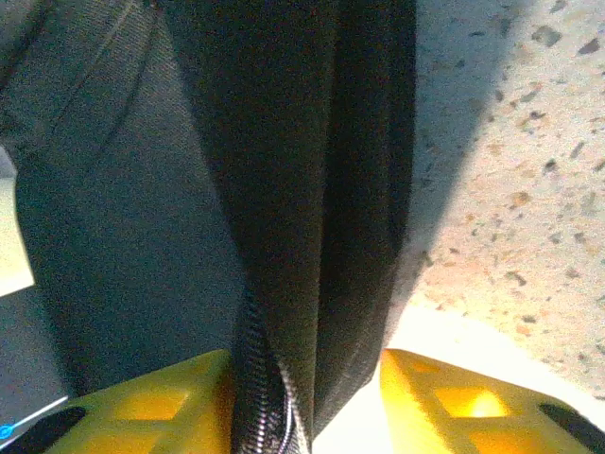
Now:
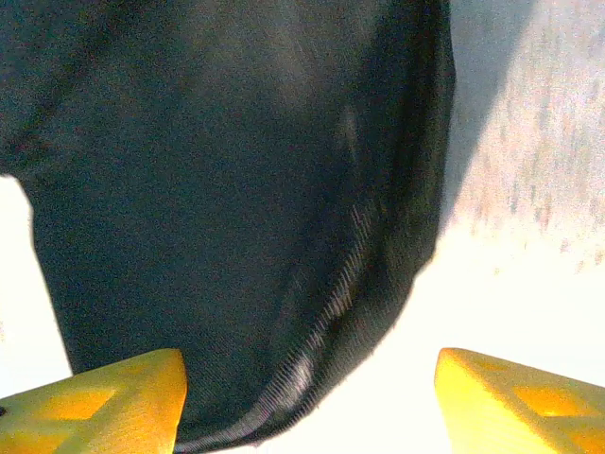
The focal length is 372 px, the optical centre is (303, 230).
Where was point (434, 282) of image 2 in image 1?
[521, 358]
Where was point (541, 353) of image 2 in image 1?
out of view
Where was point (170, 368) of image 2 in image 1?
on the gripper
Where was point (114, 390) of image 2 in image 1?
on the gripper
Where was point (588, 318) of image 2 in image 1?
out of view
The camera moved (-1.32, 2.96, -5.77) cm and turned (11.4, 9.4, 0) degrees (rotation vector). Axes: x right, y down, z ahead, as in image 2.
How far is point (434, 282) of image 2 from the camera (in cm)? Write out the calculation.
In image 1: (521, 358)
Lens distortion: small
Without the rotation = (521, 358) rotated by (-11.4, -9.4, 0) degrees = (461, 433)
Parallax in y = 433 - 282 = 151 px
Pixels from centre = 433 - 230 = 203 px
Depth = (focal length * move down - pixels from centre * move ahead) / parallax = (372 * 2.96 - 203 * (-5.77)) / 151 = (1101.12 - (-1171.31)) / 151 = 2272.43 / 151 = 15.0 cm
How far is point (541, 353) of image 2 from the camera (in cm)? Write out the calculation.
In image 1: out of view, so can't triangulate
Estimated depth ≈ 13.3 cm
